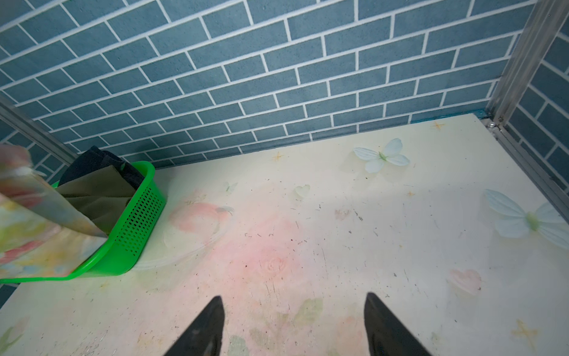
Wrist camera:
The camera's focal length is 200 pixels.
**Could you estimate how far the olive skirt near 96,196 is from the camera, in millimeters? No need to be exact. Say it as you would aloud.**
Four hundred seventy-six millimetres.

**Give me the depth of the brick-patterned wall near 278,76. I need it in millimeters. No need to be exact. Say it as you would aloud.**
Four hundred sixty-four millimetres.

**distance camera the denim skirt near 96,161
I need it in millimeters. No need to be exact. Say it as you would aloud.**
Five hundred one millimetres.

